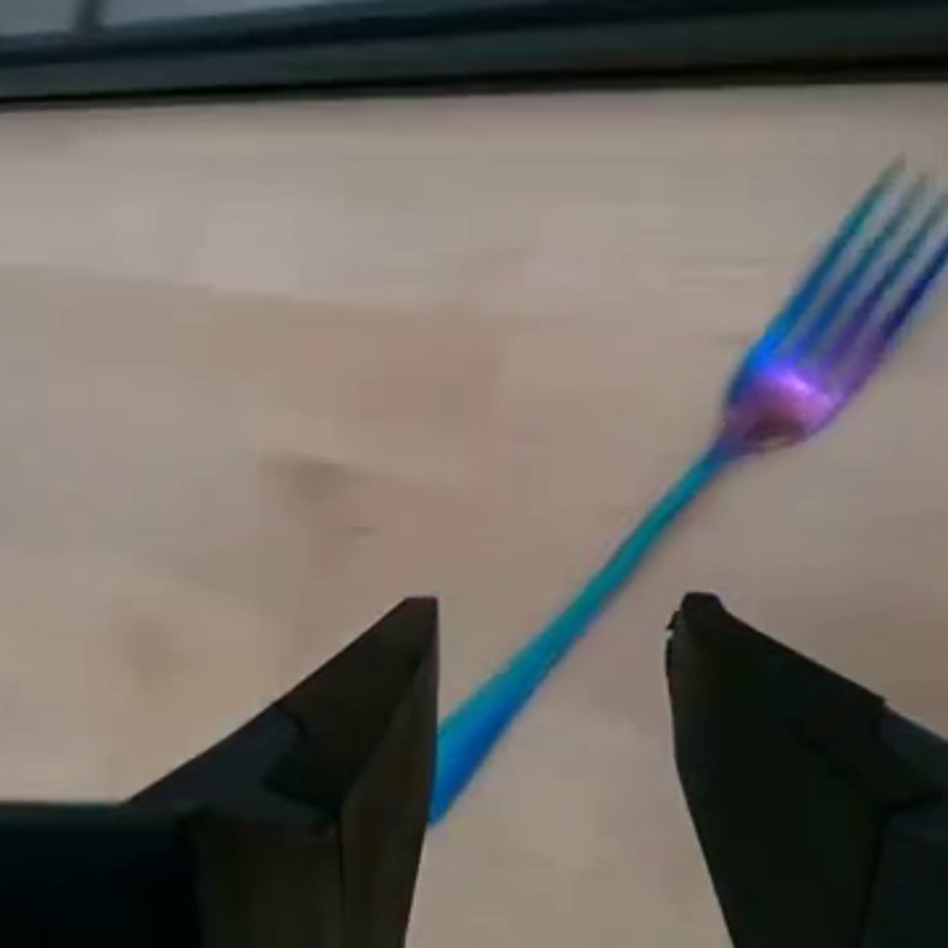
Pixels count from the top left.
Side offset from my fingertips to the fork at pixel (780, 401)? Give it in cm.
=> Best guess: 6.2 centimeters to the right.
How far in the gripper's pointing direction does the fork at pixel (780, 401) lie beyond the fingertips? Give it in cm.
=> 9.7 centimeters in the pointing direction.
